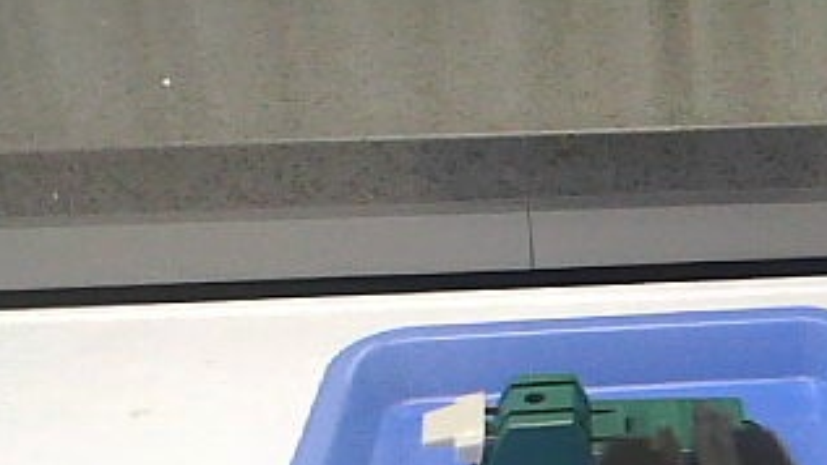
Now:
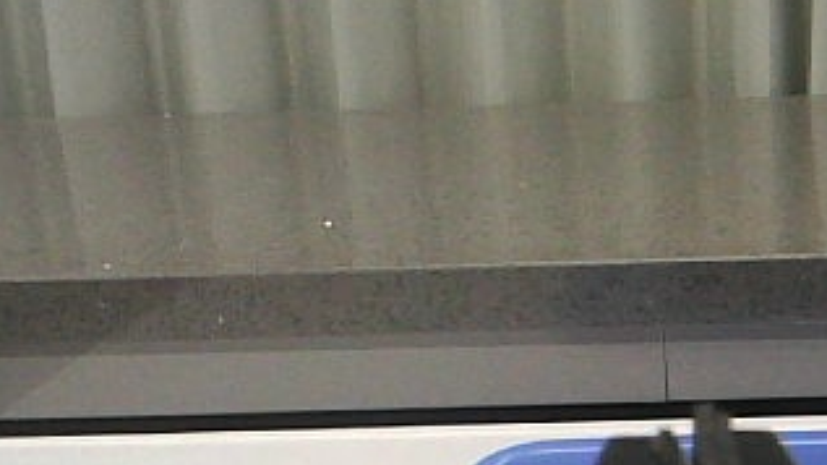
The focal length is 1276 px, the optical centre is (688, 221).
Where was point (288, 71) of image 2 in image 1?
out of view
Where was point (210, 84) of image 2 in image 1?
out of view
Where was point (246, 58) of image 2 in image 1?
out of view
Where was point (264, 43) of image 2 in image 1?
out of view
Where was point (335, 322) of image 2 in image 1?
[179, 197]
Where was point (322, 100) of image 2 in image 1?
out of view
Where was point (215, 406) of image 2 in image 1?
[57, 281]
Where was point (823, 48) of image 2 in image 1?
out of view
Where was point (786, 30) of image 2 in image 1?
out of view
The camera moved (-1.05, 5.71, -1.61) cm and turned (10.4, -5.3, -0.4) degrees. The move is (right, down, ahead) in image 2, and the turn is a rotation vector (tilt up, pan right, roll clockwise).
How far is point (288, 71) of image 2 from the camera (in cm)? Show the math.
In image 1: out of view, so can't triangulate
Depth by eye ≈ 135.5 cm
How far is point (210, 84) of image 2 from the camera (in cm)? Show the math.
In image 1: out of view, so can't triangulate
Depth by eye ≈ 132.1 cm
